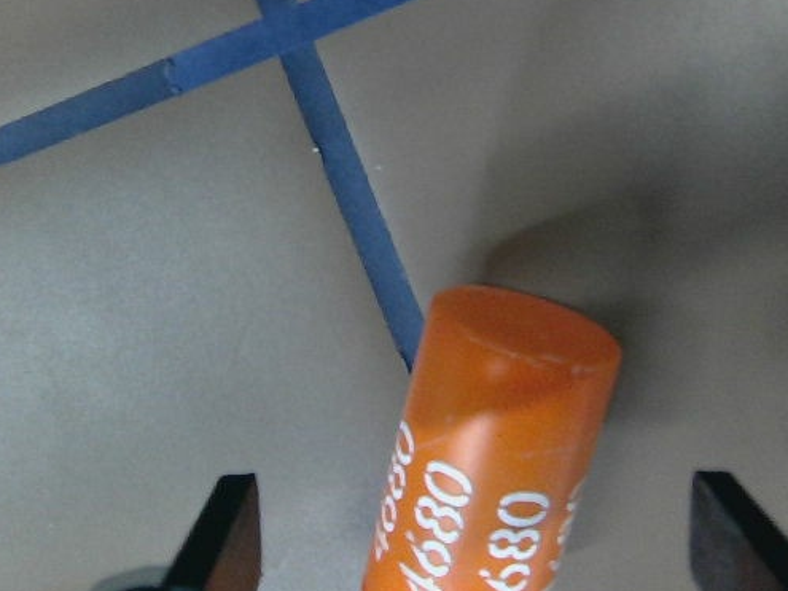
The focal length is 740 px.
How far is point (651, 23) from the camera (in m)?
0.181
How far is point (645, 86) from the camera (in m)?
0.184
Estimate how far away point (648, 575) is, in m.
0.211
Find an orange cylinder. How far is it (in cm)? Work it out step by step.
Location: (516, 373)
Edge pixels: (397, 434), (581, 480)
Apparent size = sqrt((581 - 397)^2 + (480 - 434)^2) = 190 px
Actual size ≈ 4.4 cm
Depth = focal length * actual size / apparent size = 740 * 4.4 / 190 = 17.1 cm
